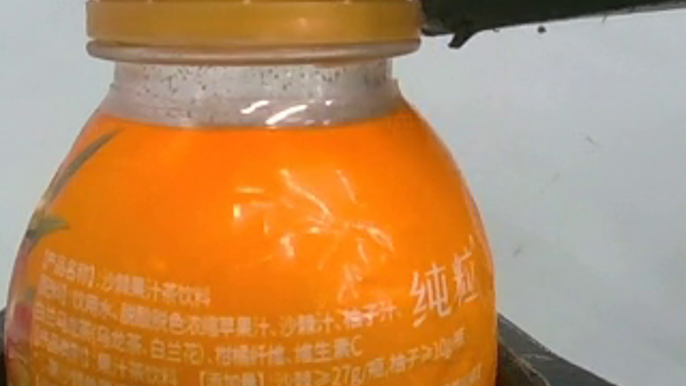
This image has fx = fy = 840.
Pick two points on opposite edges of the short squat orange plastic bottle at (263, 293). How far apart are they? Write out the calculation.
Physical size ≈ 5.8 cm
Opposite edges: (9, 293), (494, 293)
Size in pixels = 494 - 9 = 485 px
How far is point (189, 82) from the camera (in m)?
0.090
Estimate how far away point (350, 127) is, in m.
0.094
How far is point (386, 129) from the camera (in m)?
0.097
